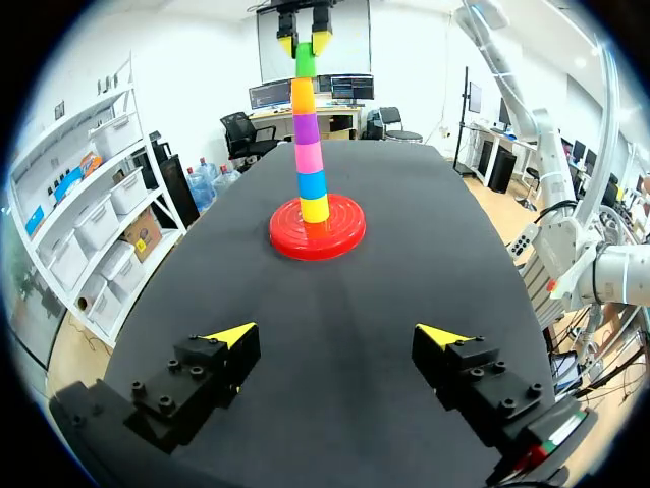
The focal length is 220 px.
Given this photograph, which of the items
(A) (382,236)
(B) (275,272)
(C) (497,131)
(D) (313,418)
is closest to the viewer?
(D) (313,418)

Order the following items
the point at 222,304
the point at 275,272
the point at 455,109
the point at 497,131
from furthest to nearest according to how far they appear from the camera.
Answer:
the point at 455,109
the point at 497,131
the point at 275,272
the point at 222,304

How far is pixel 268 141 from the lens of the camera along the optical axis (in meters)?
2.453

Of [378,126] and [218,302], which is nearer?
[218,302]

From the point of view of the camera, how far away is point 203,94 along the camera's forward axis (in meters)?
1.945

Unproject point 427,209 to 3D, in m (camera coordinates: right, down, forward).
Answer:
(0.216, -0.075, 0.415)

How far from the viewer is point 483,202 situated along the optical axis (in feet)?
6.691

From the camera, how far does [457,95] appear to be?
237.7cm

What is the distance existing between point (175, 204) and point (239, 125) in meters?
1.342

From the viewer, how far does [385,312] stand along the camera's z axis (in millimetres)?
250

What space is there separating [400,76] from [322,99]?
1326 millimetres

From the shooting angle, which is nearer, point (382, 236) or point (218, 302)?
point (218, 302)

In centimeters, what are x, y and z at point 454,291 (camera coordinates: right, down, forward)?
(18.2, 6.7, 25.8)

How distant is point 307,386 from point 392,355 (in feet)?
0.325

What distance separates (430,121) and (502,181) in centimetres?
153.7

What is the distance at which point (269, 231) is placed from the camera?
39.4 cm

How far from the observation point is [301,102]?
0.240m

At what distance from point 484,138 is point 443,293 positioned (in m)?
3.581

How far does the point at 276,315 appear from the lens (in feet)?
0.851

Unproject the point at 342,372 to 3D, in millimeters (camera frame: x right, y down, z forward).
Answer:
(18, 136, 198)

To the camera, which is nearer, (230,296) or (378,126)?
(230,296)

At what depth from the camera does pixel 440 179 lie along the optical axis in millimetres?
525

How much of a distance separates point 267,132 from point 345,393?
11.184 feet
